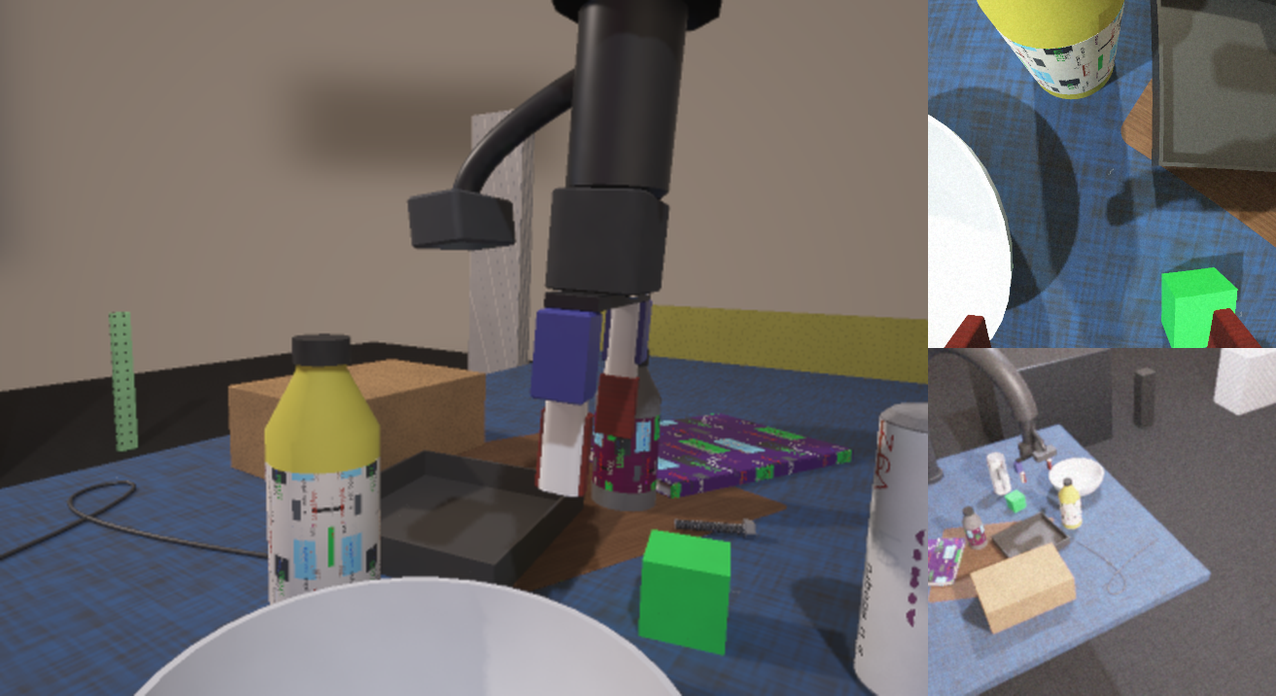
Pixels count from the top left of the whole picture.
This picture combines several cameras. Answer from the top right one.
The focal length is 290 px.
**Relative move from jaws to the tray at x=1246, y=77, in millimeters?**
Right 114 millimetres, up 129 millimetres and forward 111 millimetres

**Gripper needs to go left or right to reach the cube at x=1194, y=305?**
Right

